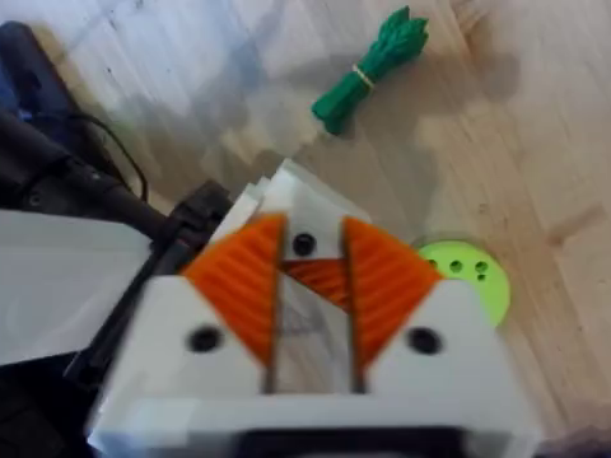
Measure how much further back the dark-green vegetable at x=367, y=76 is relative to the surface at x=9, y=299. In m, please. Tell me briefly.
0.191 metres more distance.

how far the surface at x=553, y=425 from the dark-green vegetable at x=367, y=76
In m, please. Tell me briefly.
0.355 metres or so.

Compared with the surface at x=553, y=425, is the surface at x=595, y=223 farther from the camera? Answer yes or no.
No

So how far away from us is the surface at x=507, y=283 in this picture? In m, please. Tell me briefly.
Roughly 0.373 metres.

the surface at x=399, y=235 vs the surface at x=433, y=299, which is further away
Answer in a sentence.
My answer is the surface at x=399, y=235.

